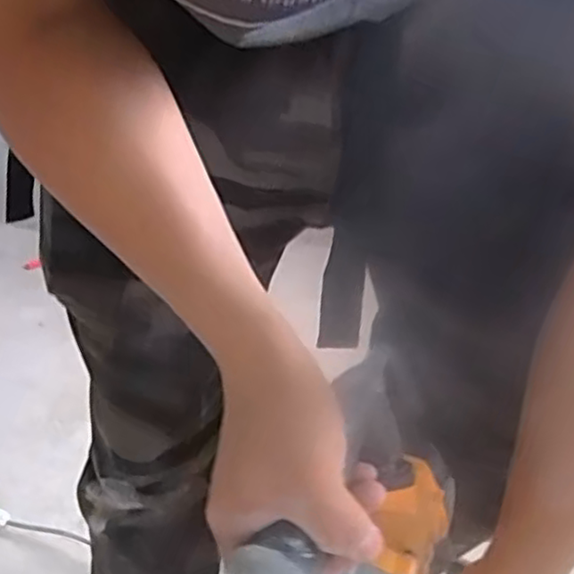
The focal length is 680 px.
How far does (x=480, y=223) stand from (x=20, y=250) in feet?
5.581

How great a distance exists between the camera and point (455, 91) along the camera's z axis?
0.489 m

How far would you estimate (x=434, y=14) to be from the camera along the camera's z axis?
0.474m

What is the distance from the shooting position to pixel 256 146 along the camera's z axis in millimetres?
485

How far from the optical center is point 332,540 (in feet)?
1.055

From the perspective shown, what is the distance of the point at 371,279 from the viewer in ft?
1.701

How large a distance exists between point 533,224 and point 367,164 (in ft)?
0.382

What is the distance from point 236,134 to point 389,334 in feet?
0.598

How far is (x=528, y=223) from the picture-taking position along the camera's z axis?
19.83 inches

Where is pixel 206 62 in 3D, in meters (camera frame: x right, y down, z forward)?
(-0.055, -0.141, 0.461)

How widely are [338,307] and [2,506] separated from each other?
32.38 inches

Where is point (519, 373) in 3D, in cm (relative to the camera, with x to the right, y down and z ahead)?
(16.6, 6.8, 53.8)

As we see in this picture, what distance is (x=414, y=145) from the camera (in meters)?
0.499

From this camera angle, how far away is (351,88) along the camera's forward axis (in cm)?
48.2

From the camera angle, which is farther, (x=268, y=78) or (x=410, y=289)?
(x=410, y=289)

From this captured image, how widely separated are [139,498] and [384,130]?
1.036 ft

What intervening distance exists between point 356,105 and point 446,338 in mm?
176

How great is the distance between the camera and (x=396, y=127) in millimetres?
493

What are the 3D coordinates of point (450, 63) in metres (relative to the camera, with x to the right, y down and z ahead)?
(0.098, -0.137, 0.484)
